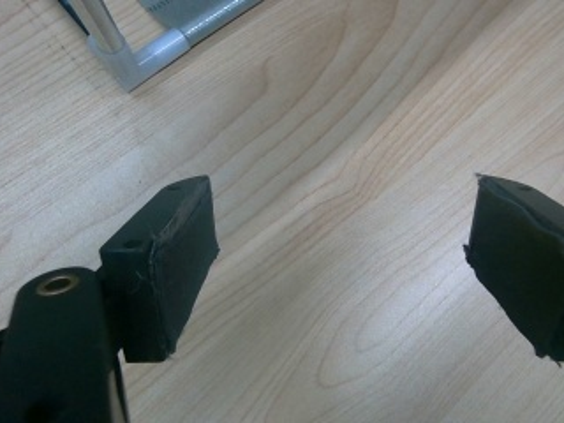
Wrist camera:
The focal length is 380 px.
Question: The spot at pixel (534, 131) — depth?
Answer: Around 18.7cm

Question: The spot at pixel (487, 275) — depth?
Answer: Around 9.7cm

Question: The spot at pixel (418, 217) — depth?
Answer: Around 17.5cm

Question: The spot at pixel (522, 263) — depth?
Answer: Around 8.2cm

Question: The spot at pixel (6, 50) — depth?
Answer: Around 18.2cm

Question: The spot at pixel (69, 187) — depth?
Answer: Around 17.1cm

